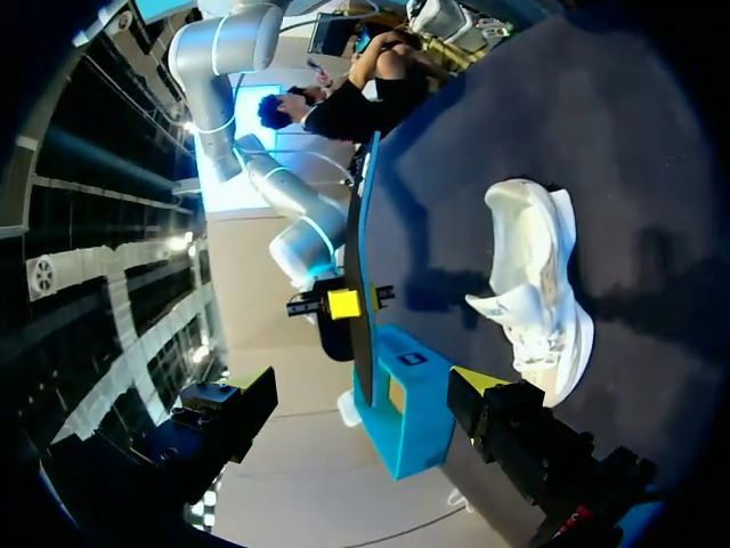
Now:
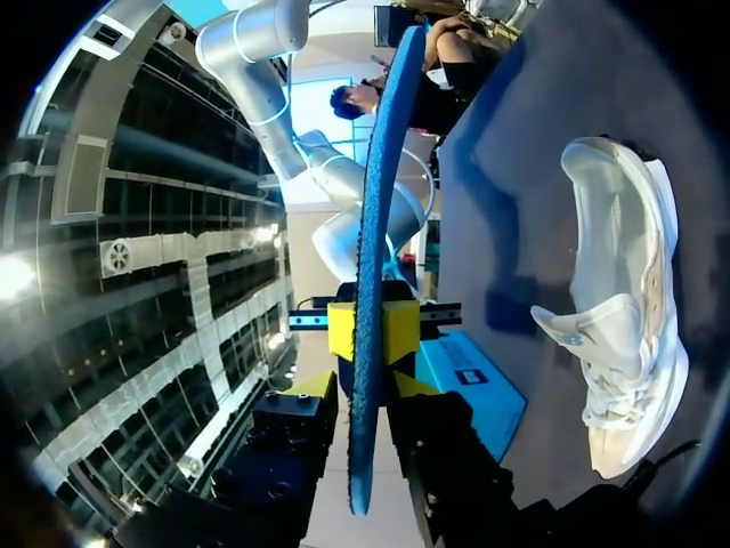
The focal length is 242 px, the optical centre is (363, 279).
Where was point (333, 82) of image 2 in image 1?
[262, 89]
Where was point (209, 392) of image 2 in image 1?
[146, 416]
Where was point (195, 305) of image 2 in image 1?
[119, 324]
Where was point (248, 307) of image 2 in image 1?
[169, 322]
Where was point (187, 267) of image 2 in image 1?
[107, 283]
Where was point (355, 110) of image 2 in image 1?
[285, 118]
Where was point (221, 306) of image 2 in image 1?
[143, 323]
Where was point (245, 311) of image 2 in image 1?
[167, 326]
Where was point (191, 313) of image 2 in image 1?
[115, 333]
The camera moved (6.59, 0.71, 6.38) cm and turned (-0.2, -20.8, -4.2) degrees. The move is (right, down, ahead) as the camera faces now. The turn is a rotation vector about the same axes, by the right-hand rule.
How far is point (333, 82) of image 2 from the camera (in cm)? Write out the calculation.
In image 1: (262, 89)
Lens distortion: too large to triangulate
Depth by eye ≈ 123.7 cm
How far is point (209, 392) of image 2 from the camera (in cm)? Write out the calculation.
In image 1: (146, 416)
Lens distortion: too large to triangulate
Depth by eye ≈ 419.1 cm
